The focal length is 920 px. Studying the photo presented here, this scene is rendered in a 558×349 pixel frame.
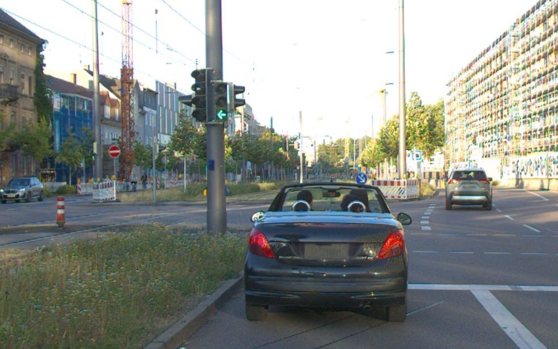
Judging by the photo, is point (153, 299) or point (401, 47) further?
point (401, 47)

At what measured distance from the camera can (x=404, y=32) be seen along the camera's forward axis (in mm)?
48108

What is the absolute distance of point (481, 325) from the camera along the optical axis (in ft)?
30.1

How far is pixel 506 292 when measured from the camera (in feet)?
37.8

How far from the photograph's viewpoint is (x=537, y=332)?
8.68m

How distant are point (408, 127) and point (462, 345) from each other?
147 ft

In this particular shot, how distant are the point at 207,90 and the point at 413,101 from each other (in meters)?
34.3

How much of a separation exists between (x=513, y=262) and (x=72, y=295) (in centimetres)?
843

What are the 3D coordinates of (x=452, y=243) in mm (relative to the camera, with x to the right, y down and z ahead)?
(3667, 1394, 19259)

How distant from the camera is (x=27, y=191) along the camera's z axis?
63141 millimetres

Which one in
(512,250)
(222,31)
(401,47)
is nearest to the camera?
(512,250)

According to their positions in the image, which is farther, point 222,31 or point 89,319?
point 222,31

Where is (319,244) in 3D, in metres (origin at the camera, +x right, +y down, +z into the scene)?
(0.40, 0.66, 9.11)

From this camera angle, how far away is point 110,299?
870 centimetres

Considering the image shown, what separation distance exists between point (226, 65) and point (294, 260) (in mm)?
11754

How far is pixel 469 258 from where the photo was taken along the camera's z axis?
52.2ft

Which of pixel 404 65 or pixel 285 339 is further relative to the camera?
pixel 404 65

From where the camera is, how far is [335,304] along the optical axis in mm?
8980

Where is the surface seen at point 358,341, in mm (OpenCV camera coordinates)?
(717, 1432, 8264)

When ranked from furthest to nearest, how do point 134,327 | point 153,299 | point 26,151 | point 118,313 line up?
point 26,151
point 153,299
point 118,313
point 134,327

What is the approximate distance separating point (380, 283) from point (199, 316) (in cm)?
178

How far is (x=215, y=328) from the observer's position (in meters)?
8.96

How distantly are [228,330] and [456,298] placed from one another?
3.38 metres
